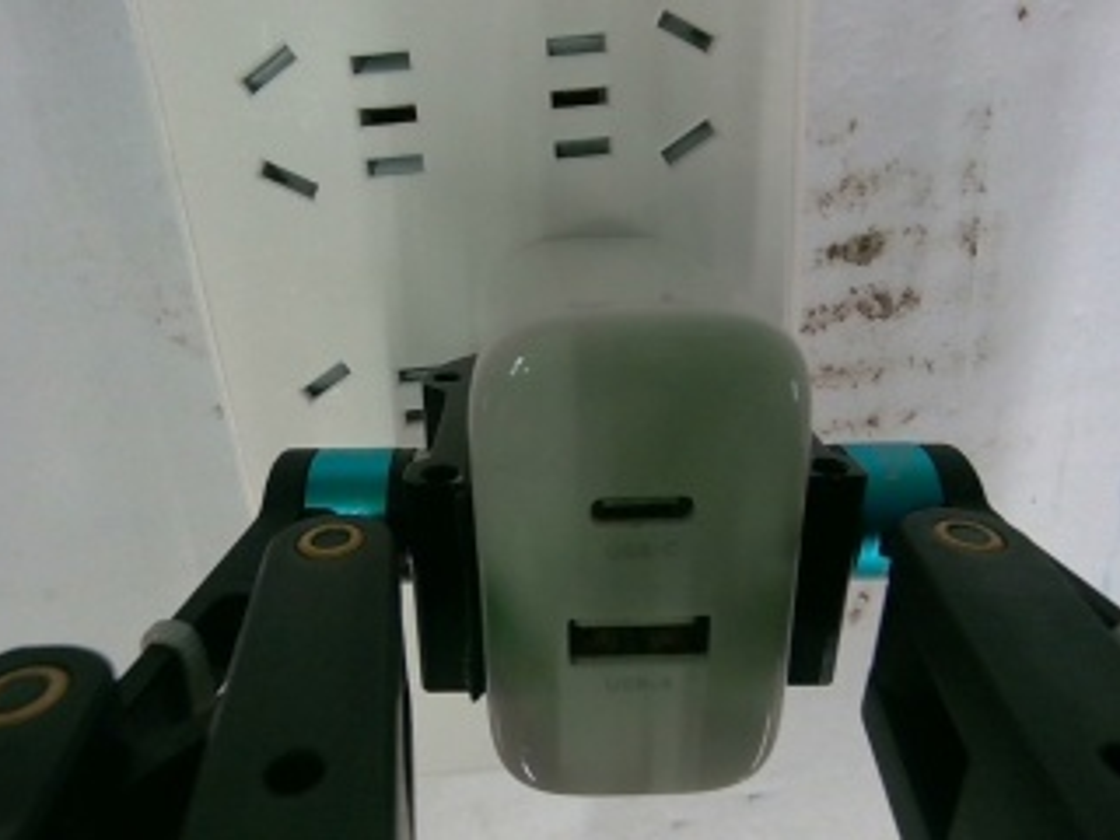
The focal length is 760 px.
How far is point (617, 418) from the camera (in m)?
0.07
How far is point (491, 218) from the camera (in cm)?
10.4
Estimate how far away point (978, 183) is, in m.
0.13
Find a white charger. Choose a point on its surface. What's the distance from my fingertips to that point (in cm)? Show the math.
Where the fingertips would meet: at (588, 463), depth ≈ 11.2 cm
White charger: at (638, 435), depth ≈ 6.9 cm
Forward = object depth − fingertip depth = 6.9 − 11.2 = -4.3 cm
Right of the fingertips ≈ 0.1 cm
Down from the fingertips ≈ -0.5 cm
Distance = √(forward² + right² + down²) = √((-4.3)² + 0.1² + (-0.5)²) = 4.3 cm
